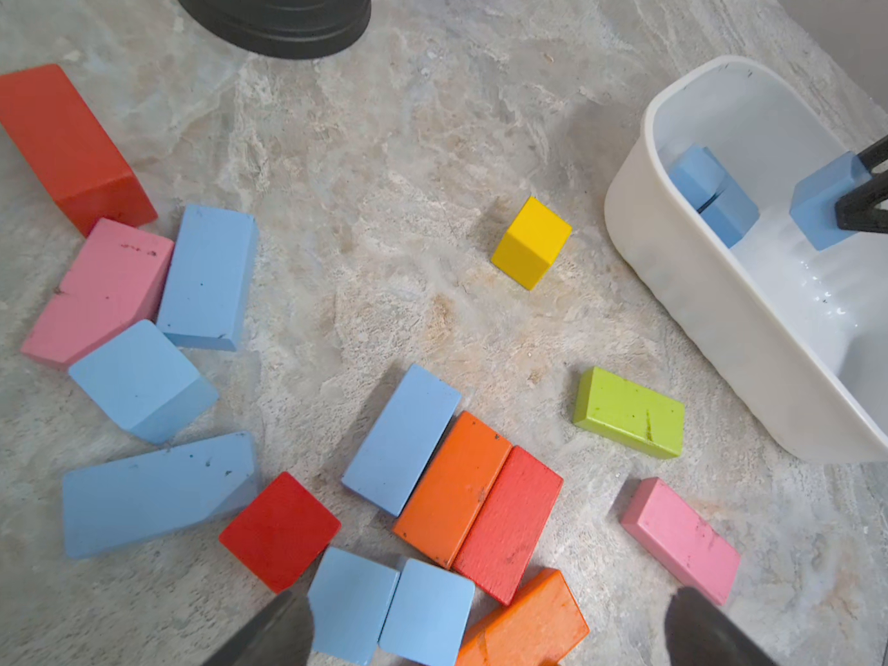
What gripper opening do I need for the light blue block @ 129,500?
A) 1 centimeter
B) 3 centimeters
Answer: B
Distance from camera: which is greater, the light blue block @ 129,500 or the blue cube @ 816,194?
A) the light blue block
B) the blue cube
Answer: B
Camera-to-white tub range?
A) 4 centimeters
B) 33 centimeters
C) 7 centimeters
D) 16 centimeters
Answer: B
